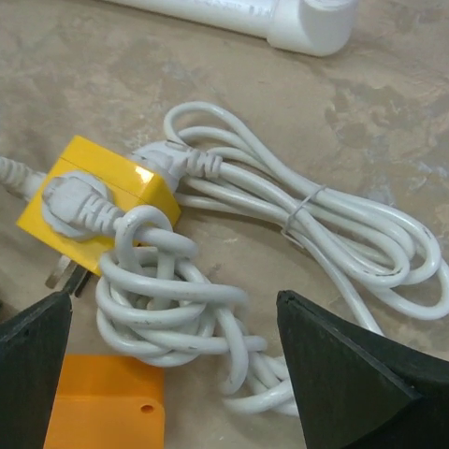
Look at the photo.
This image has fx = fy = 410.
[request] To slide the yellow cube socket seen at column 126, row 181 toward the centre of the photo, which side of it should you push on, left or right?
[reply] Left.
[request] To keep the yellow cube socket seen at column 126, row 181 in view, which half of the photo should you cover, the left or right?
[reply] Right.
